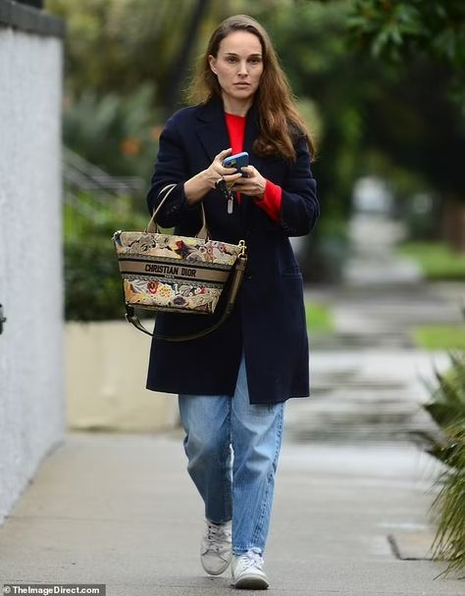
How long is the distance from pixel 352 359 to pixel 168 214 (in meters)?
18.9

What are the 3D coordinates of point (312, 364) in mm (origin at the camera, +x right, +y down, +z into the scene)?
(763, 632, 27828)

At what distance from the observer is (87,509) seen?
1402 cm

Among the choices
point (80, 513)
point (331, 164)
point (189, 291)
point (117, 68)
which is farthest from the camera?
point (331, 164)

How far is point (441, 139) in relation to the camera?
61.9m

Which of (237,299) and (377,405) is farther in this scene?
(377,405)

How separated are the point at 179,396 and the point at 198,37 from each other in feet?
110

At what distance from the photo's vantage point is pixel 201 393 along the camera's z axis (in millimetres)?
10352

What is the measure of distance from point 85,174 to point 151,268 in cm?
1476

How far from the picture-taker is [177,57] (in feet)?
139

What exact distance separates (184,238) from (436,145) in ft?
174

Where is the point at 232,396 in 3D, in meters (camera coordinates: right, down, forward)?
(0.00, 0.35, 10.44)

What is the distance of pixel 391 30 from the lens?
1587 centimetres

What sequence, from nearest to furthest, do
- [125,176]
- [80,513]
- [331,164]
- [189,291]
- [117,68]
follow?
1. [189,291]
2. [80,513]
3. [125,176]
4. [117,68]
5. [331,164]

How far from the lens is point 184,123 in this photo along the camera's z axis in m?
10.5

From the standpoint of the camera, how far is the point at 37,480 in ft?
50.1

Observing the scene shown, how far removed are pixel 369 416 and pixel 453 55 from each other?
582 cm

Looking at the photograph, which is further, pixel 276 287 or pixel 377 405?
pixel 377 405

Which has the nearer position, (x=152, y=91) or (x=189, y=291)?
(x=189, y=291)

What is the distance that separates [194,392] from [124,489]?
4.88 metres

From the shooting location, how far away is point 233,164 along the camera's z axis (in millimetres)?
9789

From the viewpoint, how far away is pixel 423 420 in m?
21.7

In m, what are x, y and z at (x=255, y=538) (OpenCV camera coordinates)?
(0.08, 0.86, 10.45)
